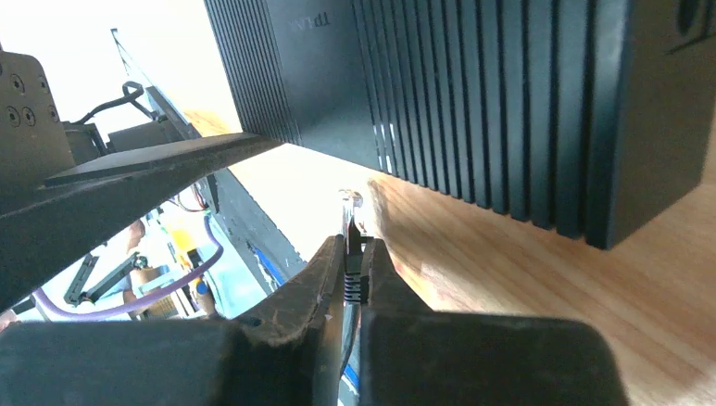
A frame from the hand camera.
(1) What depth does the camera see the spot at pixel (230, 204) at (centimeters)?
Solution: 35.9 cm from the camera.
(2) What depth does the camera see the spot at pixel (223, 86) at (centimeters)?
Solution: 25.1 cm from the camera.
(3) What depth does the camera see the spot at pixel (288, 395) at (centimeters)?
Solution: 6.8 cm from the camera.
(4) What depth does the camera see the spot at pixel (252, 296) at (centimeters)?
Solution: 45.1 cm from the camera.
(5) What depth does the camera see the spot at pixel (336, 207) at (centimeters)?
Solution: 17.8 cm from the camera.
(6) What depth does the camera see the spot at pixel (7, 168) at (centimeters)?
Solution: 11.4 cm from the camera.
